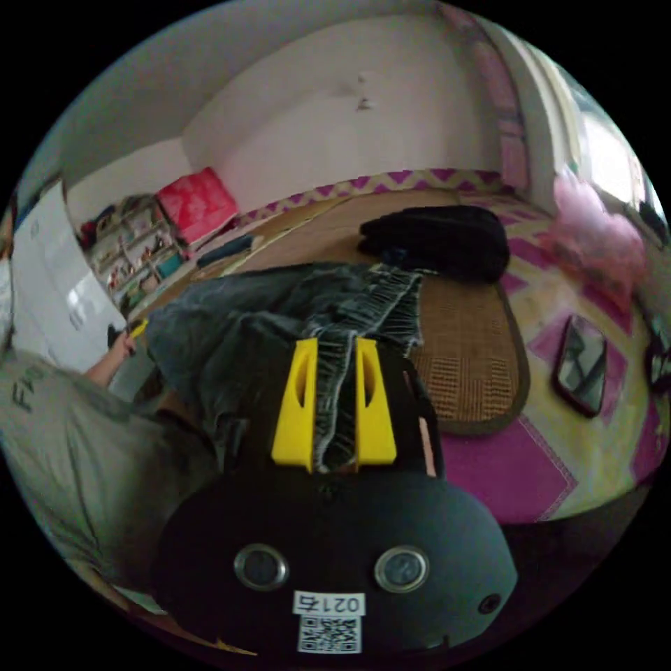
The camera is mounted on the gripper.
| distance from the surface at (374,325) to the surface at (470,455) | 21.6 cm |
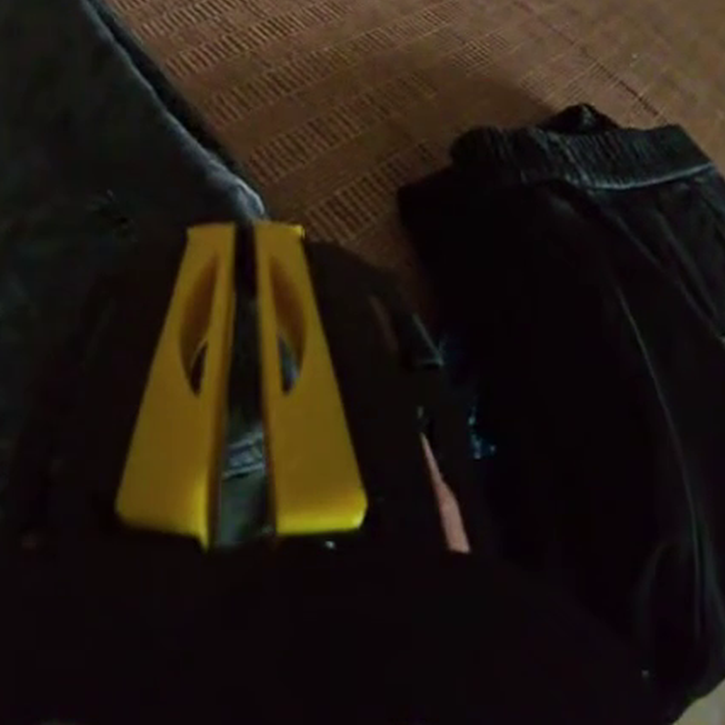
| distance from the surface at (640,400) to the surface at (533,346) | 6.4 cm |
